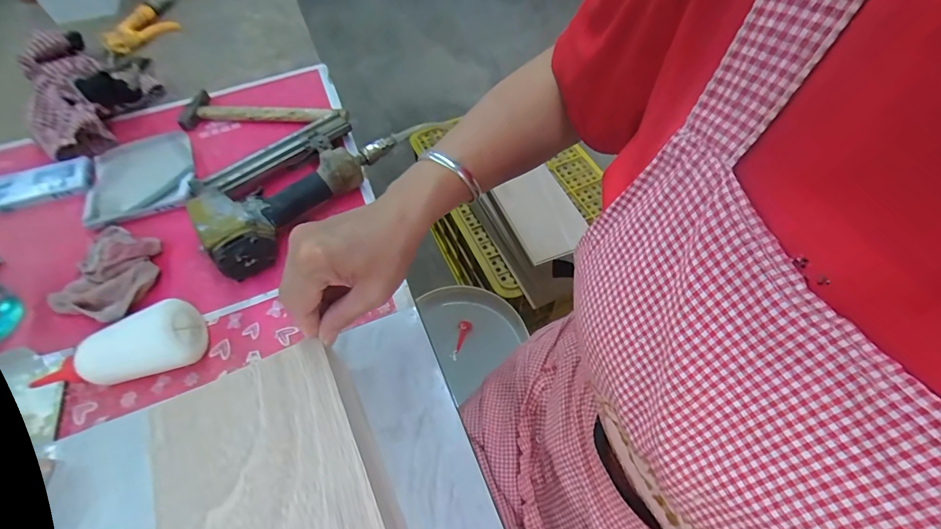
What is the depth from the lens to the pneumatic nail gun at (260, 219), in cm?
51.3
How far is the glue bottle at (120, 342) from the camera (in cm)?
39.4
